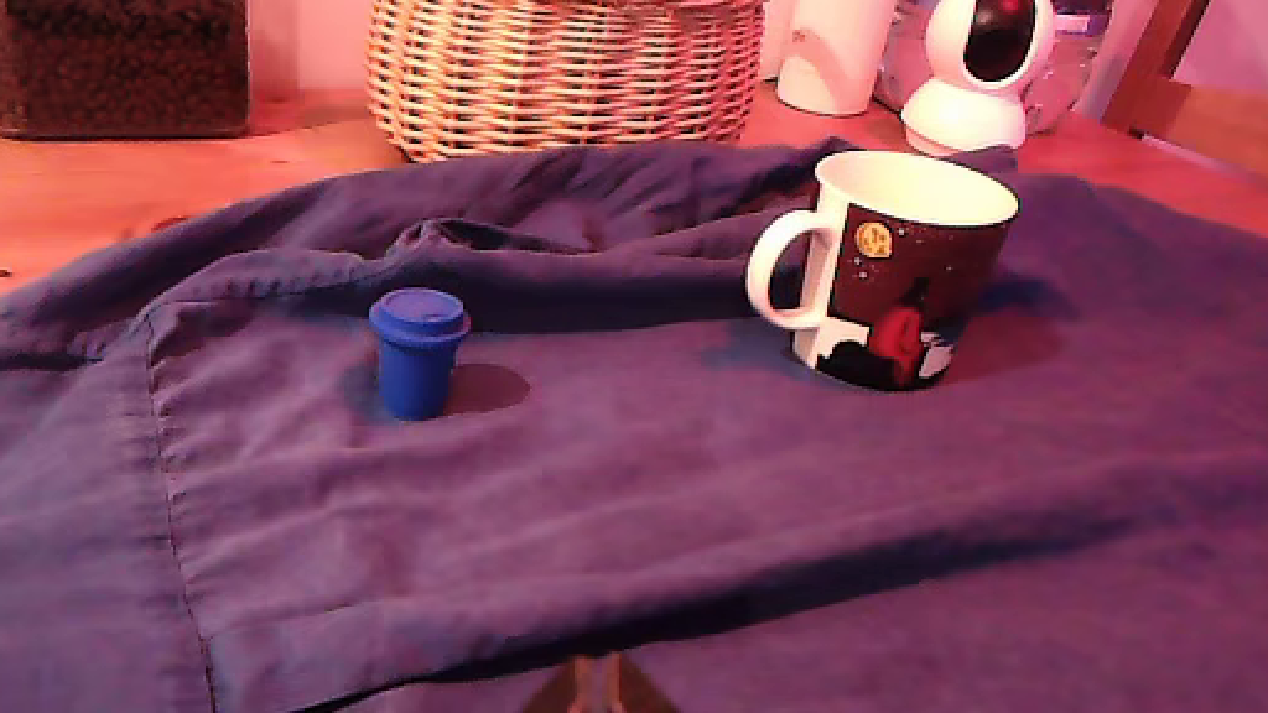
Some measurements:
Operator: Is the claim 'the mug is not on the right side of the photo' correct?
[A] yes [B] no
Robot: B
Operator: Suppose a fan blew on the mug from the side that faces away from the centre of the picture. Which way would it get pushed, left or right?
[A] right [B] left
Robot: B
